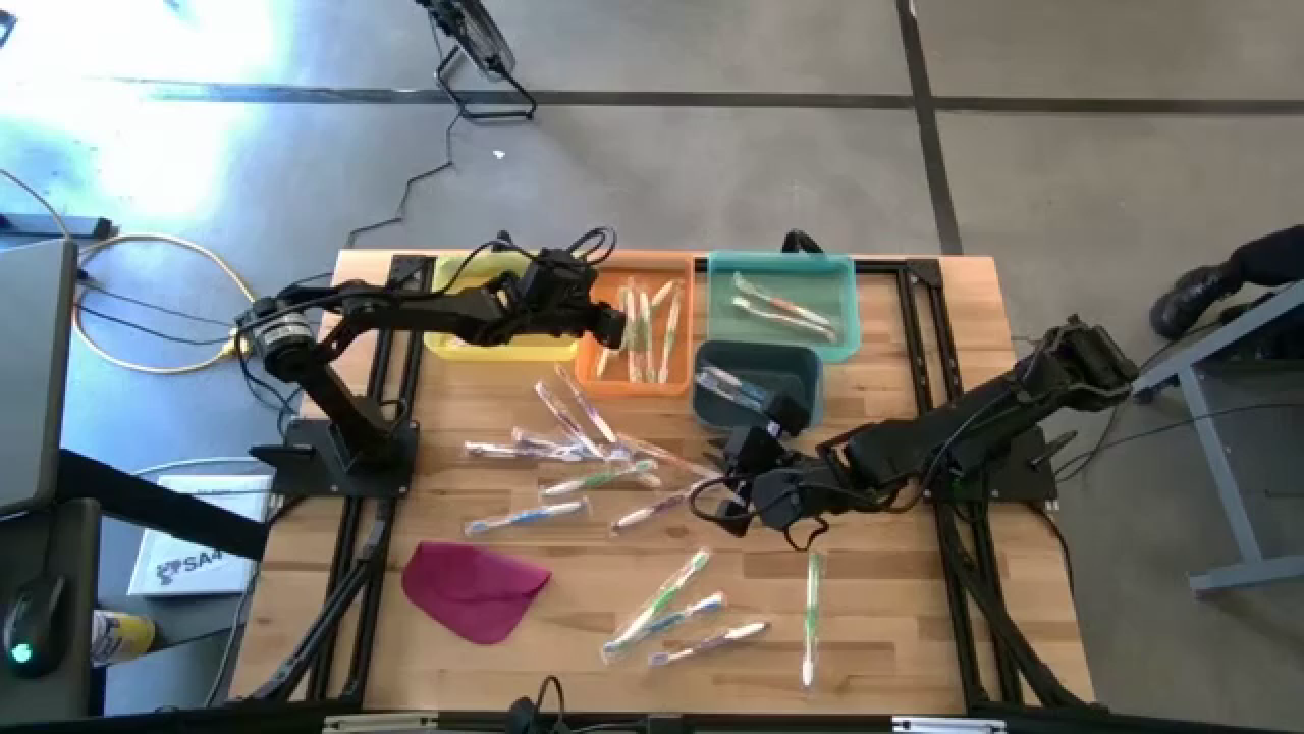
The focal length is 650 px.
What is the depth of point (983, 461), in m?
0.888
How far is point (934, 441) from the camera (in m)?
0.677
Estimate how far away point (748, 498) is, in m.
0.799
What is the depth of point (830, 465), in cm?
70.3
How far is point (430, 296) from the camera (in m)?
0.804
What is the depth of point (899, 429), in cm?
68.9
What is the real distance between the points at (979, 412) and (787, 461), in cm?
21.2
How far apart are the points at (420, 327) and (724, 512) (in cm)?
43.0
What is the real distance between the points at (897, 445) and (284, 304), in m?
0.677
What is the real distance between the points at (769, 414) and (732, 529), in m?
0.147
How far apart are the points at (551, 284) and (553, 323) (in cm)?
8.8
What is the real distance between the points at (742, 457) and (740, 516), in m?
0.088
